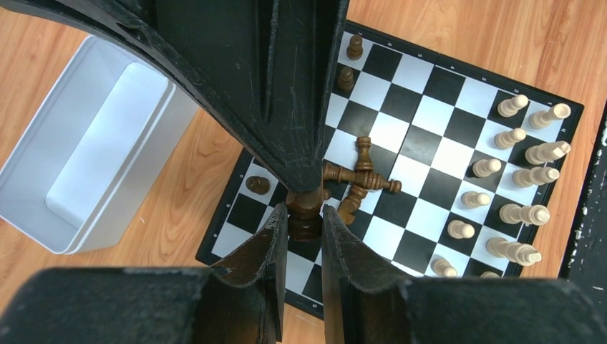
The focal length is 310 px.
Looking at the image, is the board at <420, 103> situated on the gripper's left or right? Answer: right
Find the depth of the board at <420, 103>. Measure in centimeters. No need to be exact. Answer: 30 centimetres
